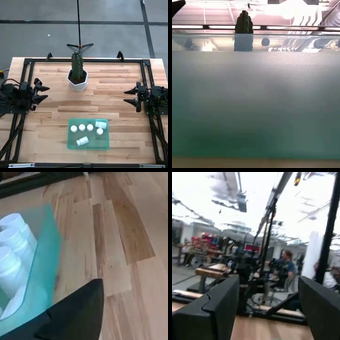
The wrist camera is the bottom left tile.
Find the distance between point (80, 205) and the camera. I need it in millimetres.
568 millimetres
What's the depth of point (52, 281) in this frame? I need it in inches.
14.8 inches
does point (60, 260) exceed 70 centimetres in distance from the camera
nope
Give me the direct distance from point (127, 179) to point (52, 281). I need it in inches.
13.8 inches
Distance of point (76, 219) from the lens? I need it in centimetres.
51.7 centimetres
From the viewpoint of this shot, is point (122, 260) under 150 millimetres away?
nope
